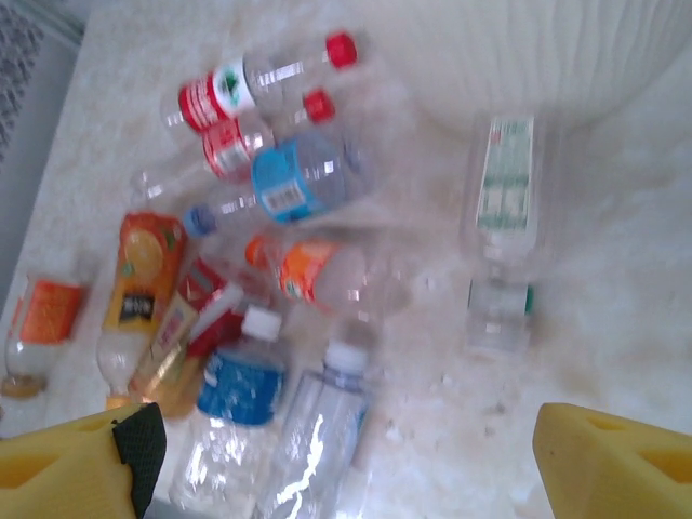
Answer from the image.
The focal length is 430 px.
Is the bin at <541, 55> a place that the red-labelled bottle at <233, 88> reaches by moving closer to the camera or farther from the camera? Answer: closer
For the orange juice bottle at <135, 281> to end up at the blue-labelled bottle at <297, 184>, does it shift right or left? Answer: right
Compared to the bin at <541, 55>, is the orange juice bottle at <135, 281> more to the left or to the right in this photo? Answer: left
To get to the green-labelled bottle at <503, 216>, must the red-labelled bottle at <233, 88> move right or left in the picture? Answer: right
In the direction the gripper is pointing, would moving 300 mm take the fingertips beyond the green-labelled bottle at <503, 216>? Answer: yes
